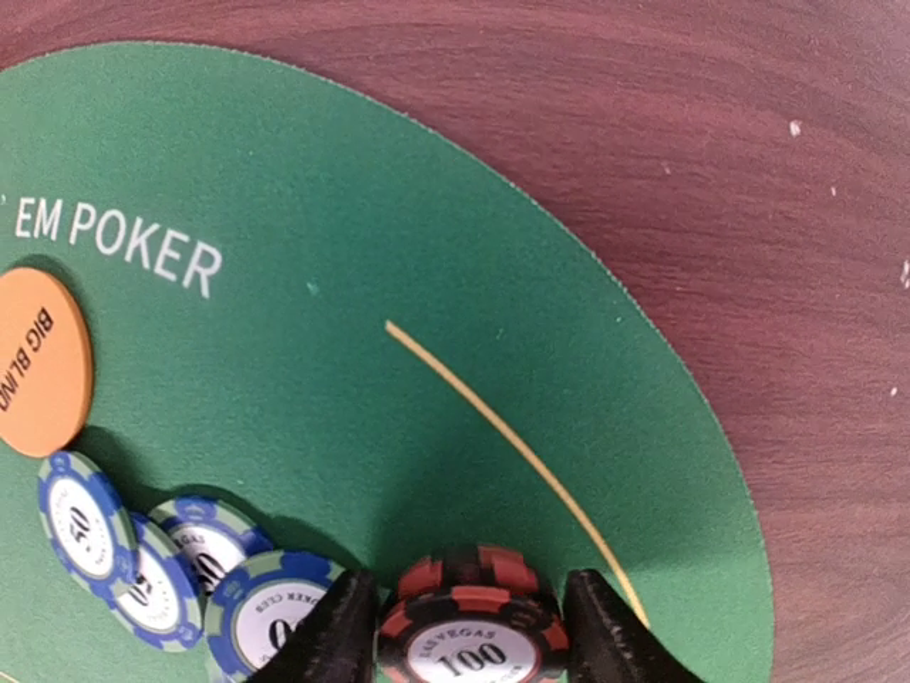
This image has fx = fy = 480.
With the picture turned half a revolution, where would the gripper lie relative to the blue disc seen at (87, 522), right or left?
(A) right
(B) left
(B)
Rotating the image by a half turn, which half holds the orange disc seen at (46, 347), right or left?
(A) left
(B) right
(B)
